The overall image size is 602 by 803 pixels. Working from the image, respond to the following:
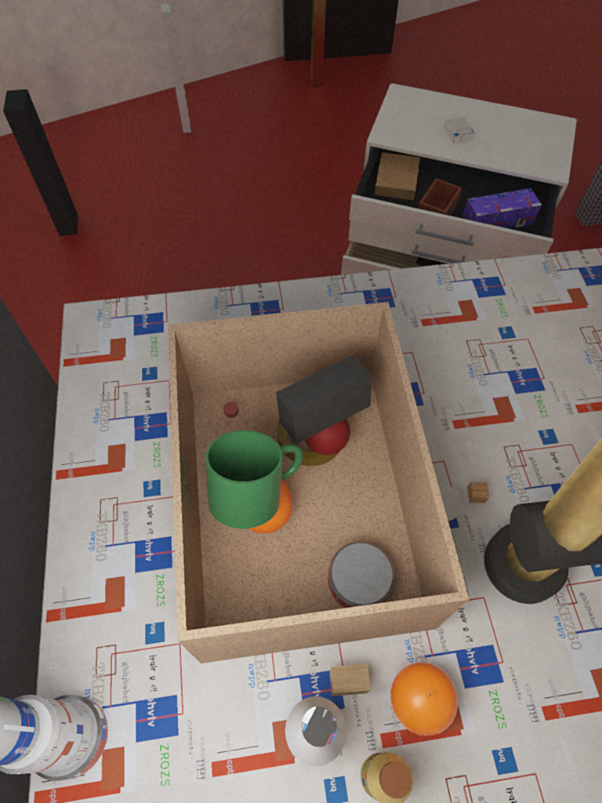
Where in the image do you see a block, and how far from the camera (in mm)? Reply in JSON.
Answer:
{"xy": [477, 492], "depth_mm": 837}

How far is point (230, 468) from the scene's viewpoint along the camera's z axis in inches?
30.32

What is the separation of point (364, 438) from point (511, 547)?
25.6 centimetres

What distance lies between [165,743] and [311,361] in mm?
533

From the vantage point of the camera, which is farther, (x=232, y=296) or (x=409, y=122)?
(x=409, y=122)

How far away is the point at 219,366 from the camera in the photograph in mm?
883

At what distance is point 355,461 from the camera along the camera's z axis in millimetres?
882

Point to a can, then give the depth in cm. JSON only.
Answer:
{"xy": [360, 575], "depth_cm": 76.3}

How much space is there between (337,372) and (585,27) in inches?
128.03

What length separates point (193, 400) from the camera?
93.0 cm

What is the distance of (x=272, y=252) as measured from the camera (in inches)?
87.90

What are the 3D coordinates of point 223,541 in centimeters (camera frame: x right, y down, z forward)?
(-10.6, 19.1, 81.9)

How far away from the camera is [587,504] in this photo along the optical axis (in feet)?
1.898

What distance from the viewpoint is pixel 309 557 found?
2.655 feet

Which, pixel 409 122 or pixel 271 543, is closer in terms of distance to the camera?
pixel 271 543

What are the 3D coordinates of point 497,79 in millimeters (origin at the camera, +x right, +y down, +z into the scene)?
(921, -1509, 2808)

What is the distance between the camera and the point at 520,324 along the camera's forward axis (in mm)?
1018

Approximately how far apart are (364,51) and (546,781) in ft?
10.005
